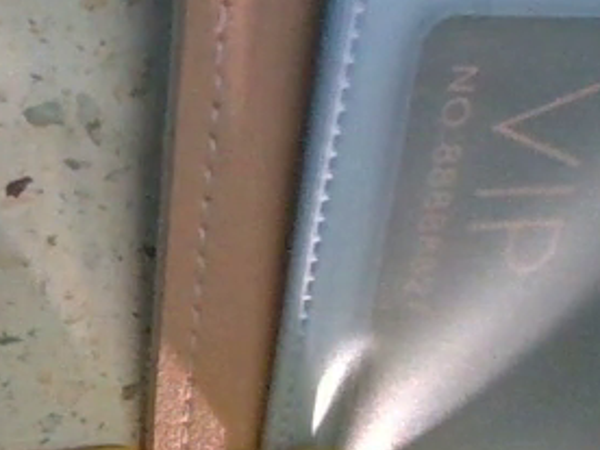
1. What is the distance between the camera and the black VIP card located at (590,251)? Answer in centimeters. Tell me briefly.
About 8.9 centimetres from the camera.
2. What is the distance between the camera and the point at (277,146)? Answer in centimeters. Tell me briefly.
About 7.5 centimetres from the camera.
3. What is the distance between the camera and the point at (368,218)? Answer in centimeters. Tell me briefly.
About 7.9 centimetres from the camera.
4. What is the distance between the camera and the point at (316,177)? Answer in centimeters. Tell me briefly.
About 7.5 centimetres from the camera.
5. What is the distance between the camera and the point at (538,216)? Answer in centimeters. Tell me briefly.
About 8.5 centimetres from the camera.
6. What is the distance between the camera and the point at (375,144)? Answer in centimeters. Tell me briefly.
About 7.6 centimetres from the camera.
